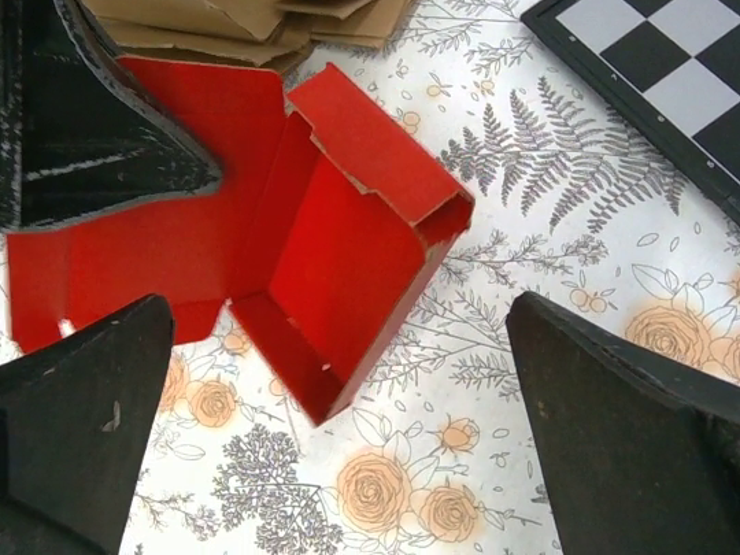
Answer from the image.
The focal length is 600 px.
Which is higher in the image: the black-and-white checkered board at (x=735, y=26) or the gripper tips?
The black-and-white checkered board at (x=735, y=26).

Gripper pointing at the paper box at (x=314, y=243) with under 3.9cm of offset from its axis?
No.

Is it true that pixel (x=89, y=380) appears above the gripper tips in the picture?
No.

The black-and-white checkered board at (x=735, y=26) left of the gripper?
No.

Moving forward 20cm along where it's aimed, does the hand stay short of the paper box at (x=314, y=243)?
No.

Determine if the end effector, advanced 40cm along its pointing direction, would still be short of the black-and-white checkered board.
No.

